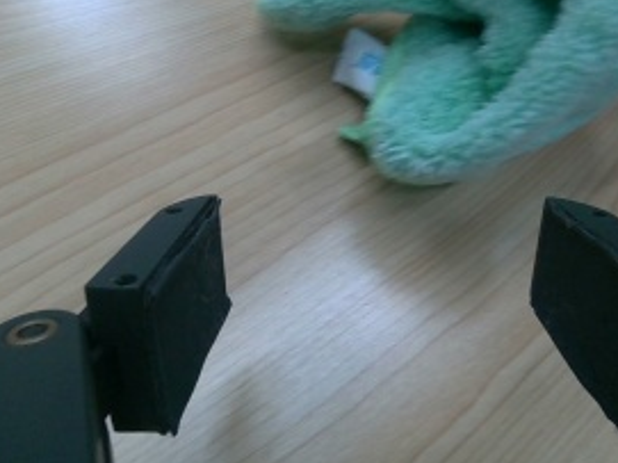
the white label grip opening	16 millimetres
